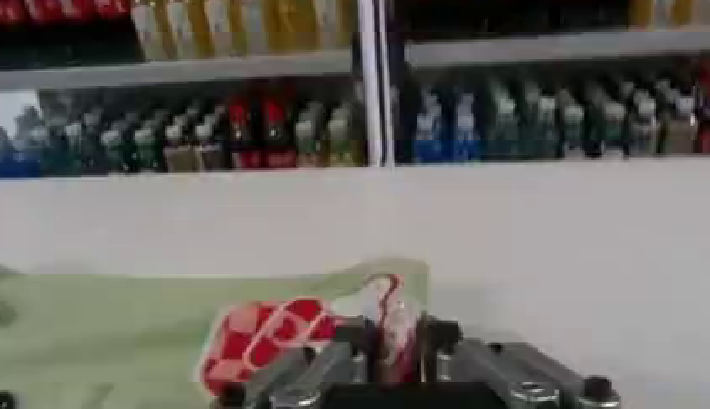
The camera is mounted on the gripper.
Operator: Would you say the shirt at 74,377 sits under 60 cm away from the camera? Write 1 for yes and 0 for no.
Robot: 1
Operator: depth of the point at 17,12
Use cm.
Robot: 113.7 cm
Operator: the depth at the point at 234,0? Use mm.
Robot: 1092 mm
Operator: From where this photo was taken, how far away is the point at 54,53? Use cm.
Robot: 117.5 cm
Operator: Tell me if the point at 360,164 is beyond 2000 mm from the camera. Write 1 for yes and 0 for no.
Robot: 0
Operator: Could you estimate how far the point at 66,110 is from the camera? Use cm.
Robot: 141.9 cm
